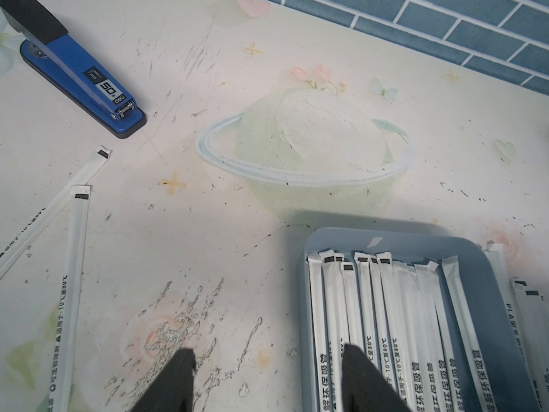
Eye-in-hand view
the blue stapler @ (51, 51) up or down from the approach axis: up
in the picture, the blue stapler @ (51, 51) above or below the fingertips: above
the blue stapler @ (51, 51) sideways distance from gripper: left by 20 cm
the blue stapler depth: 25 cm
